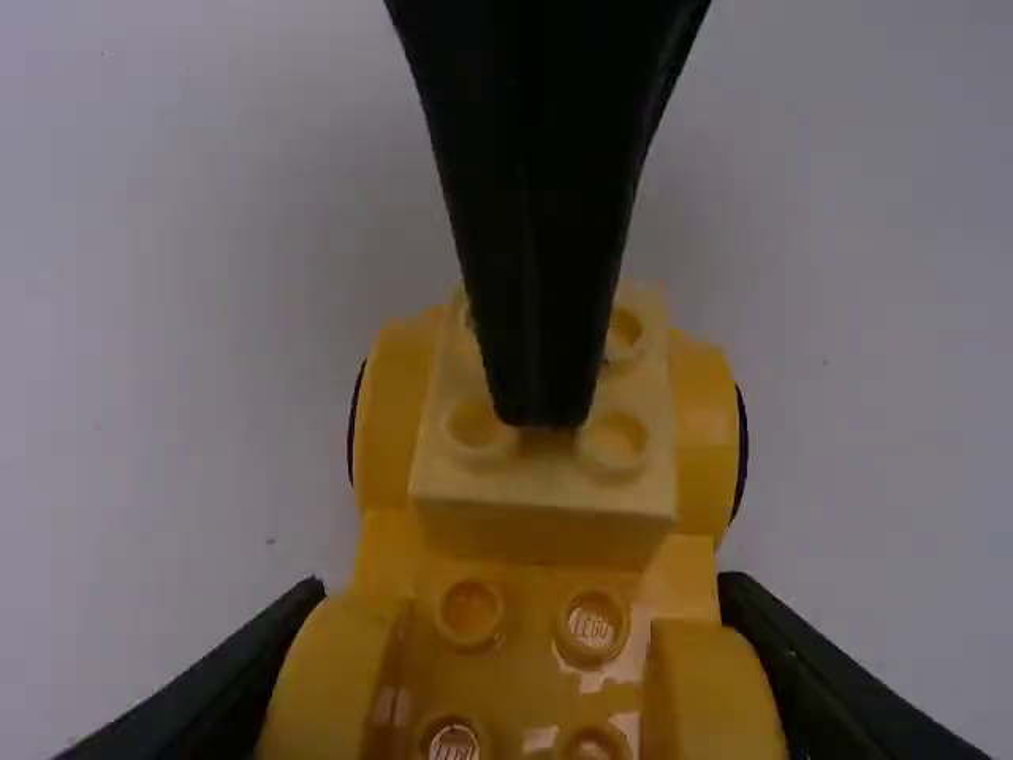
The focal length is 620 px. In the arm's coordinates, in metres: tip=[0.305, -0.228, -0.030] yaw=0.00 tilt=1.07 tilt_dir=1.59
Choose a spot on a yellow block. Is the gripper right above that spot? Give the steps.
Yellow block: at (523, 691)
Going straight down, the gripper lands at: (523, 610)
Error right in the image ≈ 0.001 m
Error up in the image ≈ -0.014 m
Image right, in the arm's axes = (cos(yaw), sin(yaw)) = (cos(0.00), sin(0.00)) = (1.000, 0.000)
Image up, in the arm's axes = (-sin(yaw), cos(yaw)) = (0.000, 1.000)
Move = error right × image right + error up × image up = 0.001 × (1.000, 0.000) + (-0.014) × (0.000, 1.000) = (0.001, -0.014) m
New position = tip + move = (0.305, -0.228) + (0.001, -0.014) = (0.306, -0.242) m
Length of the move = √(0.001² + (-0.014)²) = 0.014 m
Lined up (within 0.02 m)? 0.014 < 0.02, so yes
